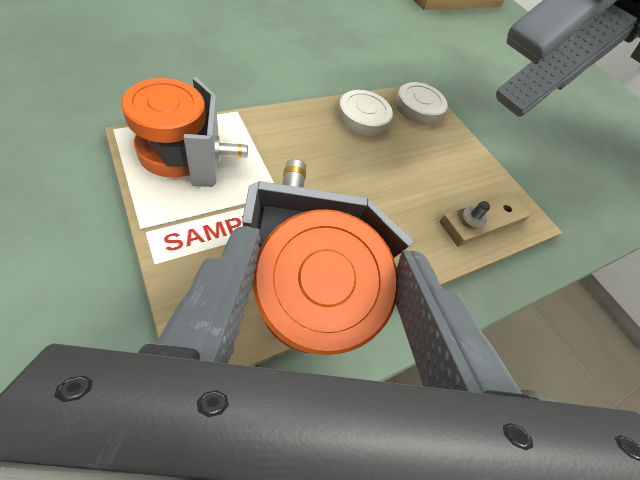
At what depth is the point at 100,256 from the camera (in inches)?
10.52

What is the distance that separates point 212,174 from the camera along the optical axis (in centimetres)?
29.5

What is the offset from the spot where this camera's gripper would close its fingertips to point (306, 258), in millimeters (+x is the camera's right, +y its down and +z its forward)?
(-9, -1, -6)

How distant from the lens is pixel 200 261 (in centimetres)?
27.0

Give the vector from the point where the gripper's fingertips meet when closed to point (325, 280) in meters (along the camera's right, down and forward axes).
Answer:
(-0.001, 0.008, -0.009)

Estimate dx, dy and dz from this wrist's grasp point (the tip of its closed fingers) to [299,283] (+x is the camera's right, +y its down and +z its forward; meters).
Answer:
(-0.012, 0.009, -0.010)

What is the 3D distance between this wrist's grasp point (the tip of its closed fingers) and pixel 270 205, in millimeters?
40

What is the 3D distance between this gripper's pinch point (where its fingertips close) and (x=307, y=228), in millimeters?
16

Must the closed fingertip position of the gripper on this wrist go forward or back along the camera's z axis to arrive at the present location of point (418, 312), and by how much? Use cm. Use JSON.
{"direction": "back", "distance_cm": 3.1}

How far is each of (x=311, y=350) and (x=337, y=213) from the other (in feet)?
0.188

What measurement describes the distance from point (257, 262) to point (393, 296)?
0.057 meters

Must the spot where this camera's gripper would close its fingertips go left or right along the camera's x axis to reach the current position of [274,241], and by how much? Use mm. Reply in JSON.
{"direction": "left", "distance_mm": 22}

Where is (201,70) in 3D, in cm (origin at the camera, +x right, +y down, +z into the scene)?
(-13.6, -19.4, 40.8)

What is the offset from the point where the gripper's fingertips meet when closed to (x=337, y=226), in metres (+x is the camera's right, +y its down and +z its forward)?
(0.004, -0.014, -0.001)

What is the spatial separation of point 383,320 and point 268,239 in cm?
5.7

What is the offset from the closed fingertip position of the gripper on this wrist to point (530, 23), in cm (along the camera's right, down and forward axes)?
(9.3, -10.7, 1.0)

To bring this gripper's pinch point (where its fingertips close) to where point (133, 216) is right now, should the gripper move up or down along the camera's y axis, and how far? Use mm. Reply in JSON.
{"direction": "up", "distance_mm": 27}

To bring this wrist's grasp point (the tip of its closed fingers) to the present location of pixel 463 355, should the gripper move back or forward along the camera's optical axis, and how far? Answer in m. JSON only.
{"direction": "back", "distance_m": 0.057}

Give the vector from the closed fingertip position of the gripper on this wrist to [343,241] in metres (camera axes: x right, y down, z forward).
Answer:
(0.006, -0.008, -0.002)

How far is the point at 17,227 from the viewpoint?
0.877 ft
